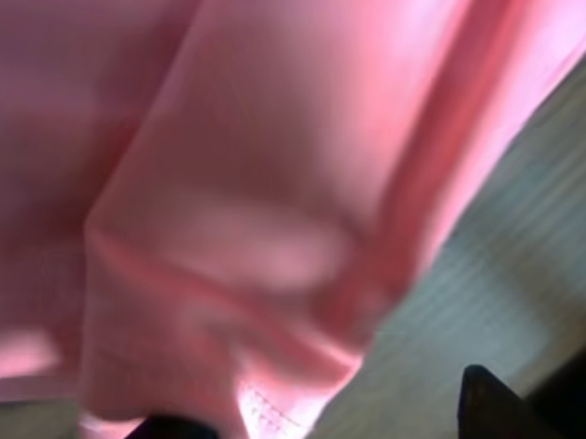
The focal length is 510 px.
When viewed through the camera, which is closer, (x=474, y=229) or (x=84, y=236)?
(x=84, y=236)

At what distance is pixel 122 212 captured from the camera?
74 mm

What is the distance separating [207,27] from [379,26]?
0.023m

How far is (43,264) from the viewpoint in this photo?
7.8 cm

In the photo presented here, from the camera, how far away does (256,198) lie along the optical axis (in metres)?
0.078

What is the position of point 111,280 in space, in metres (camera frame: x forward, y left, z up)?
(0.077, 0.026, -0.009)

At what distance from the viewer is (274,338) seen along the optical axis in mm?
89

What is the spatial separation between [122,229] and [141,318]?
0.046 ft

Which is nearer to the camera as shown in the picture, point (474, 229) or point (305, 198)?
point (305, 198)

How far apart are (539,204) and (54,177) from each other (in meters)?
0.098

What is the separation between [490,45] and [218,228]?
49 mm

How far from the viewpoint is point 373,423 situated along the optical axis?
0.461ft

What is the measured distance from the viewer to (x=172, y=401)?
0.264ft

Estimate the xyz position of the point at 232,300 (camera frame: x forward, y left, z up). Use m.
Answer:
(0.084, 0.009, -0.013)

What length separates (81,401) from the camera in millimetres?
86

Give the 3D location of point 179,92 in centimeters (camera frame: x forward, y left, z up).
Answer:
(6.9, 1.5, 1.7)

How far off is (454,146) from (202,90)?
4.0cm

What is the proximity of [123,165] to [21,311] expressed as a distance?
29 millimetres

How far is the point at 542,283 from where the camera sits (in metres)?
0.131

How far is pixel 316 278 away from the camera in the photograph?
3.43 inches

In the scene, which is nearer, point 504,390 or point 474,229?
point 504,390
